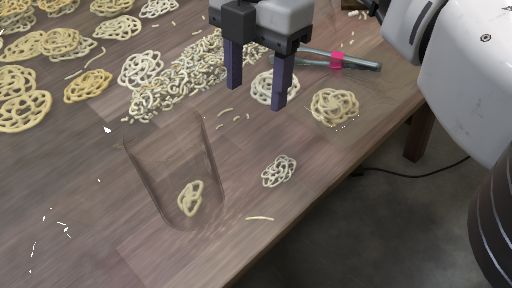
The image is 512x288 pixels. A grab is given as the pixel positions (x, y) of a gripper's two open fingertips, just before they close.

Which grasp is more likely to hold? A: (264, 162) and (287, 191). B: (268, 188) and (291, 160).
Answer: A

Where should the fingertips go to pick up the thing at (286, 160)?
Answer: [[267, 162], [294, 186]]

